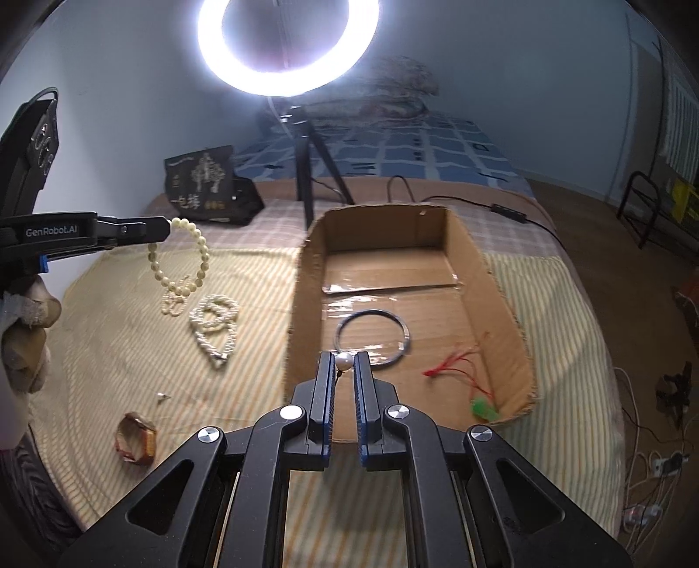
The distance from the camera to the spot at <334, 339> is 254mm.
The distance from the spot at <522, 316> to the spot at <472, 319> is 66mm.
The distance from the camera to the spot at <403, 428> is 69mm.
The spot at <386, 322> and the spot at <403, 428> sit about 198mm from each other.
